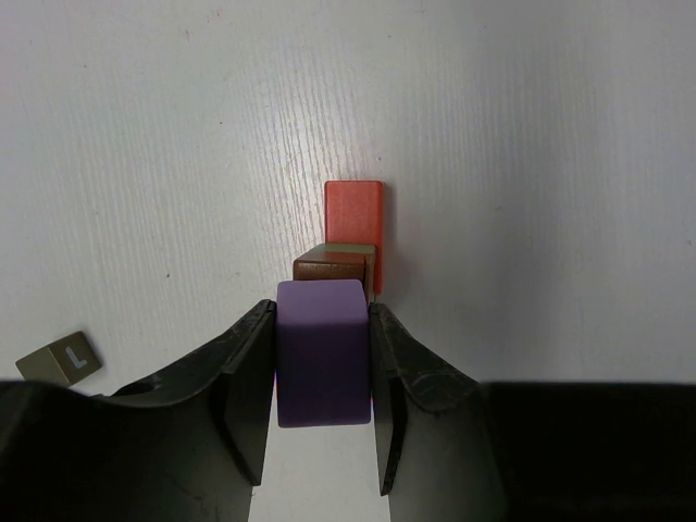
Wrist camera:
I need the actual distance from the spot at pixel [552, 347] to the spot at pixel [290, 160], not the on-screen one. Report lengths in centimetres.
roughly 18.7 centimetres
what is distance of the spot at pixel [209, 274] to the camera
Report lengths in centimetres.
roughly 26.6 centimetres
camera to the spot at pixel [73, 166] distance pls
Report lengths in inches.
roughly 10.5 inches
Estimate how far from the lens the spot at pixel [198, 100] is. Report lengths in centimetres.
roughly 24.9 centimetres
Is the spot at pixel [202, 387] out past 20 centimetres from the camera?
no
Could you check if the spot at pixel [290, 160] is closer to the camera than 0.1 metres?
no
